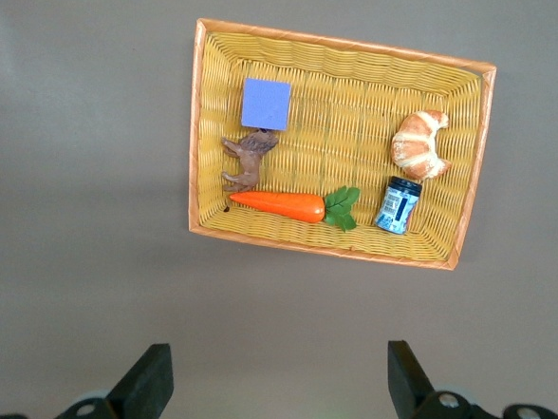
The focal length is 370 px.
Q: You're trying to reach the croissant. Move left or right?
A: right
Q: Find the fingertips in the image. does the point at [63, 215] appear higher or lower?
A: higher
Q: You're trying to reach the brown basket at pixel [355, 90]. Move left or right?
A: right
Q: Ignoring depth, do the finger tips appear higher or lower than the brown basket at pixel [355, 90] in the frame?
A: lower
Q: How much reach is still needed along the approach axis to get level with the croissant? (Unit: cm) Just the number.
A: 35.7
